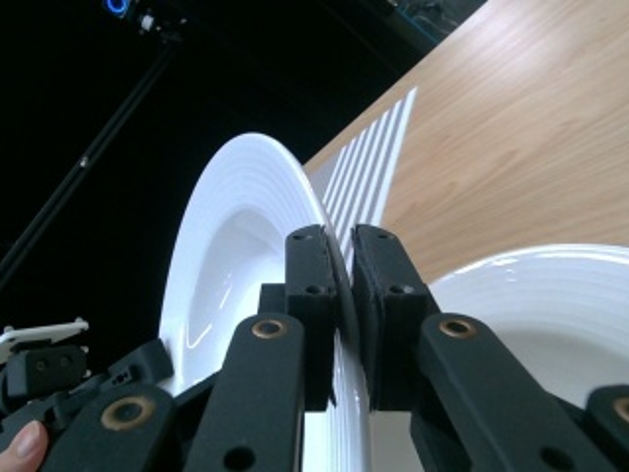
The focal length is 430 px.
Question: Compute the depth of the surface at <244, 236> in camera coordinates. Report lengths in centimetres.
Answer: It's 19.5 cm away.

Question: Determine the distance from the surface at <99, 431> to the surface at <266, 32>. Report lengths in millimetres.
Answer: About 1529 mm, straight-line.

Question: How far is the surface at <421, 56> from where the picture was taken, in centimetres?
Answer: Maybe 148.4 cm.

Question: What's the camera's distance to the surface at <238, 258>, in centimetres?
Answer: 20.2 cm.

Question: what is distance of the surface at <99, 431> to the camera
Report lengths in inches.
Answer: Roughly 1.9 in.

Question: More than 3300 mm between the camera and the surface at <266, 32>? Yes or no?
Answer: no

